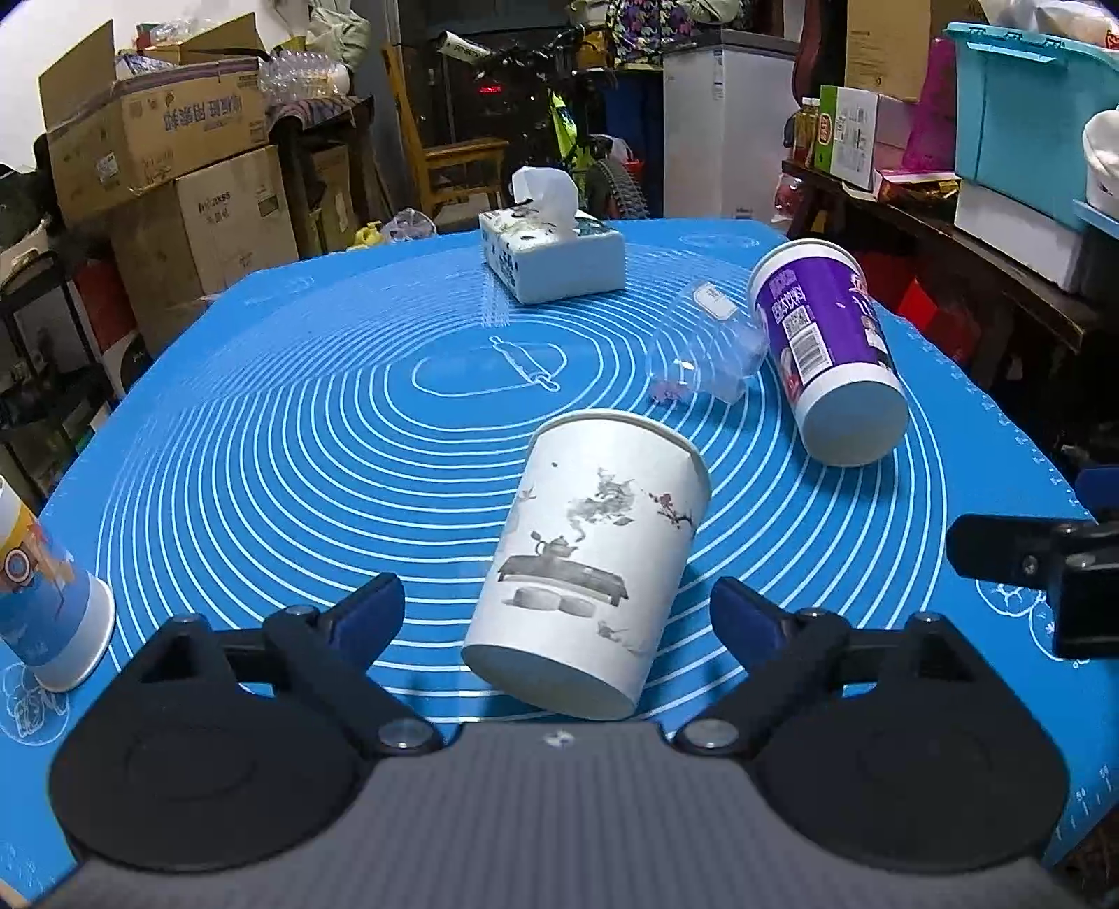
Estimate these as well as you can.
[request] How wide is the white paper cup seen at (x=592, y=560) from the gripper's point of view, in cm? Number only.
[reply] 4.9
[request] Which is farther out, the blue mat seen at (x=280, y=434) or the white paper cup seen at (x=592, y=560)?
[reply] blue mat
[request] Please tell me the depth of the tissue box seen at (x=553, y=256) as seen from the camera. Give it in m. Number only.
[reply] 0.352
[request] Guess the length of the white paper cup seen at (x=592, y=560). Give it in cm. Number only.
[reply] 8.6
